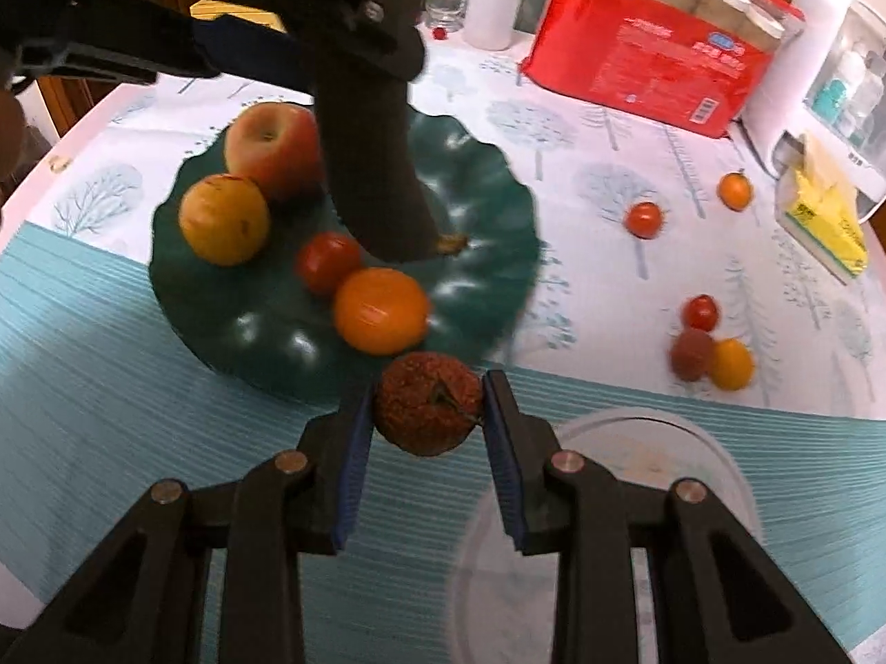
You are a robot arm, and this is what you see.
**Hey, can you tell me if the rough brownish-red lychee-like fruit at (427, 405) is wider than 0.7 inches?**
yes

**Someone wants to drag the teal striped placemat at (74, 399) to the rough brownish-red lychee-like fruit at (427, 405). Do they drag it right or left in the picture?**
right

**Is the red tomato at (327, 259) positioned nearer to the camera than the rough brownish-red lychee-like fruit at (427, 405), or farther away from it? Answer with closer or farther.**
farther

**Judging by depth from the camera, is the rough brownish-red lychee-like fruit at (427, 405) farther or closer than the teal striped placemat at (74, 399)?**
closer

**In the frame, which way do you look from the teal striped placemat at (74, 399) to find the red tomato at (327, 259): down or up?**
up

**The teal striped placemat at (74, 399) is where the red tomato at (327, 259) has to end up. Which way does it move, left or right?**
left

